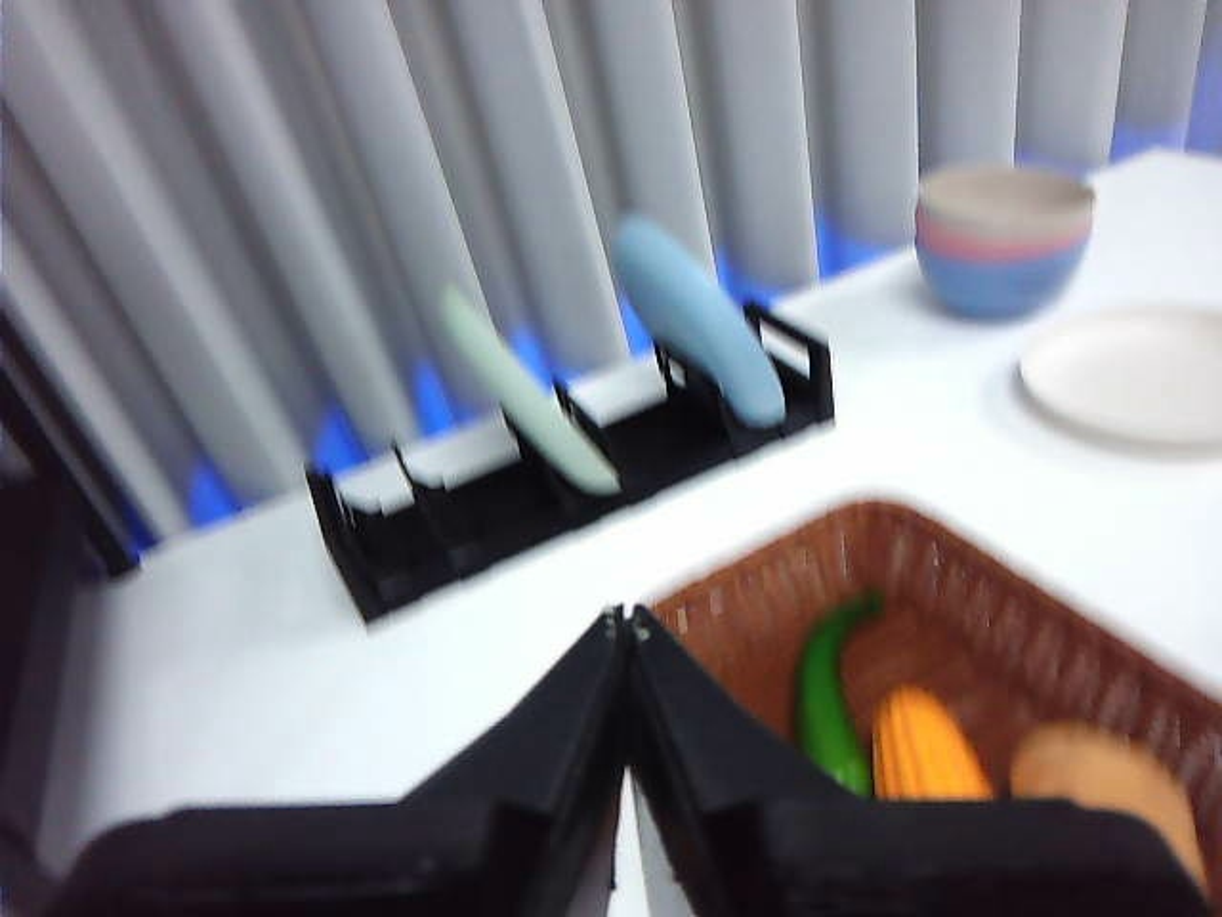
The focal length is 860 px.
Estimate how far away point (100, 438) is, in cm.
70.8
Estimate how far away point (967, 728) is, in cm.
45.3
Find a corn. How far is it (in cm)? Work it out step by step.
Pixel: (927, 759)
Opposite edges: (872, 744), (966, 741)
Size in pixels = sqrt((966 - 872)**2 + (744 - 741)**2) = 94 px
Physical size ~ 4.2 cm
Distance = focal length * physical size / size in pixels = 860 * 4.2 / 94 = 38.4 cm
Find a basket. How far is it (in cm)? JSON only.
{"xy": [965, 629], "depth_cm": 49.3}
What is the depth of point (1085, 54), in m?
1.005
